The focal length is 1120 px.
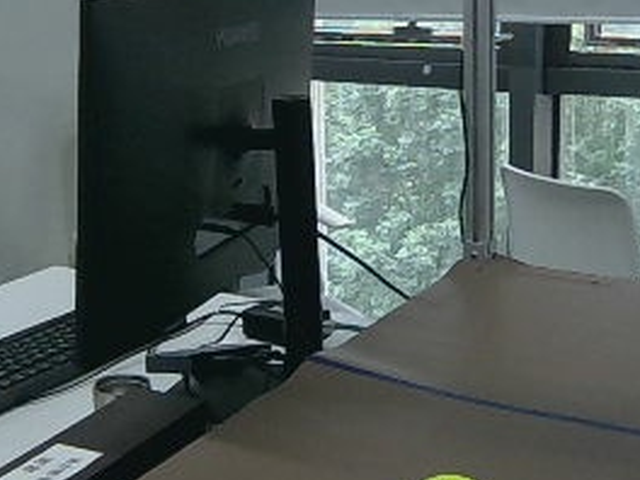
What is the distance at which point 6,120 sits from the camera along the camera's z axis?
7.746 ft

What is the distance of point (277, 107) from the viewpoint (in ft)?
3.74

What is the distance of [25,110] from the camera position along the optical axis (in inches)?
94.59

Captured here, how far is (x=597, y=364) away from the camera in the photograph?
1043mm

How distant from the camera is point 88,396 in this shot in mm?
1271

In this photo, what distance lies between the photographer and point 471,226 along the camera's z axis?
136.3 centimetres

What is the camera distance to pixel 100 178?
3.086 ft

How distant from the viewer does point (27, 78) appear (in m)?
2.40

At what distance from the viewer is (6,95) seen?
235.0 centimetres

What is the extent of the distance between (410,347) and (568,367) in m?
0.15

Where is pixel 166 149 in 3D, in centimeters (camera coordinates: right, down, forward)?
(-14.1, -8.4, 103.5)

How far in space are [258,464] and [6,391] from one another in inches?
18.50

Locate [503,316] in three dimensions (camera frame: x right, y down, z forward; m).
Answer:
(0.191, 0.079, 1.178)

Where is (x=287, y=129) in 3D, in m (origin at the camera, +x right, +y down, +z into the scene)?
(-0.033, -0.112, 1.140)
